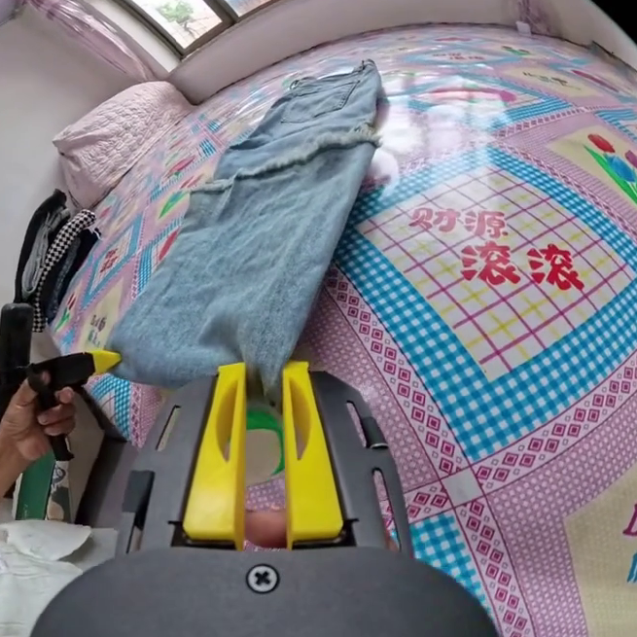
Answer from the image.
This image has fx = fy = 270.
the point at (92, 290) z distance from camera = 0.55 meters
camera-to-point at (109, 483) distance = 1.04 meters
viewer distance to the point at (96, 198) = 1.35 meters
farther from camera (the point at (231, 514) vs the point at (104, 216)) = The point at (104, 216)
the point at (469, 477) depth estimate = 0.13 meters
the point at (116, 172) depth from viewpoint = 1.31 meters
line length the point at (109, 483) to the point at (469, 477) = 1.74 meters
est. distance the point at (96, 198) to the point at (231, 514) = 2.08 meters
